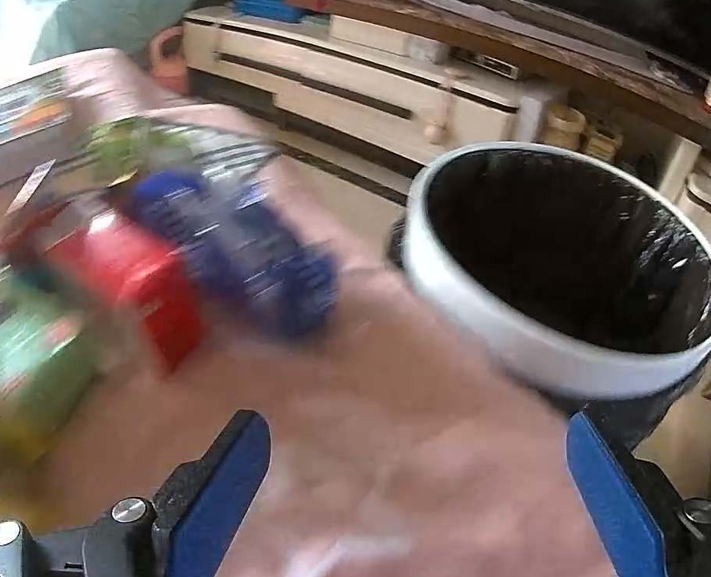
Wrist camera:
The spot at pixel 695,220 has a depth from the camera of 817 millimeters.
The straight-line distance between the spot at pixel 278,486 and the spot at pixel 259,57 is 1383 millimeters.
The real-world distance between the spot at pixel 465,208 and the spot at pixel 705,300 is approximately 174 millimeters.
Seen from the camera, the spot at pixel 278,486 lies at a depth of 165 millimeters.
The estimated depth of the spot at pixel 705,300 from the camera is 239 millimeters.
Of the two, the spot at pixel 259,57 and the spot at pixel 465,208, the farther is the spot at pixel 259,57.
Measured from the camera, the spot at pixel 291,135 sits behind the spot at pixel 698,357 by 1192 millimeters.
